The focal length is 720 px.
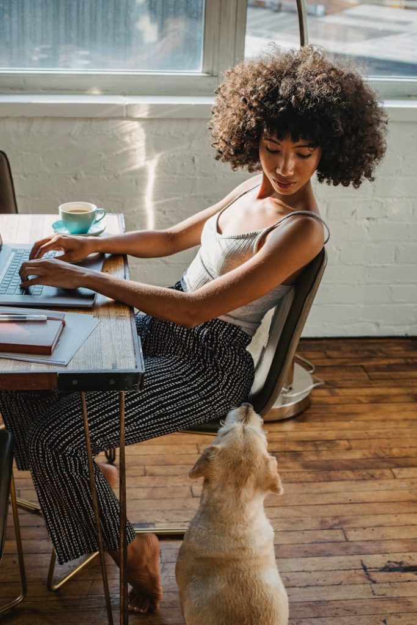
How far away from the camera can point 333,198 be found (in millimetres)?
2898

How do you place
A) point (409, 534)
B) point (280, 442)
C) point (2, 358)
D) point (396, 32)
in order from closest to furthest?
point (2, 358)
point (409, 534)
point (280, 442)
point (396, 32)

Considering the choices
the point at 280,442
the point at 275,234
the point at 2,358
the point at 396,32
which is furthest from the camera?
the point at 396,32

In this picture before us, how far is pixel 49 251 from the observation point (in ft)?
5.80

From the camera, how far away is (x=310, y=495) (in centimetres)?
220

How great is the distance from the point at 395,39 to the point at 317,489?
1.84 metres

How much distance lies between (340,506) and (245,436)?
0.89 m

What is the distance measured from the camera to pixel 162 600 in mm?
1815

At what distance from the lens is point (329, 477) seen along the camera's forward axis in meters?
2.29

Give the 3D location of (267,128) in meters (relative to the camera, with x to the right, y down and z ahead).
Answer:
(0.14, -0.45, 1.75)

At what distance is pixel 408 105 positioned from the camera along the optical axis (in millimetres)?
2846

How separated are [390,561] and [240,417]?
0.79m

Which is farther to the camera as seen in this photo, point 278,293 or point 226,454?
point 278,293

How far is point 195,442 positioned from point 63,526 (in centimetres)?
89

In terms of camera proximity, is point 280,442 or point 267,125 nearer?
point 267,125

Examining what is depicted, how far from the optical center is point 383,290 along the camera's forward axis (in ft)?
10.2

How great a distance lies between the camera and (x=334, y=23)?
2.84m

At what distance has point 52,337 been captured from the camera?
4.40 ft

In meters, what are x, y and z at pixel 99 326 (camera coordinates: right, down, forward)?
(-0.22, 0.03, 1.45)

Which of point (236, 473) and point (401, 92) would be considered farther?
point (401, 92)

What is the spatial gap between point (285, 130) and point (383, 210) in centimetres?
135

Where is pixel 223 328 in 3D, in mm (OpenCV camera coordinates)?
(36, 39, 1789)

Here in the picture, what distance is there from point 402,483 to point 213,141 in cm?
121
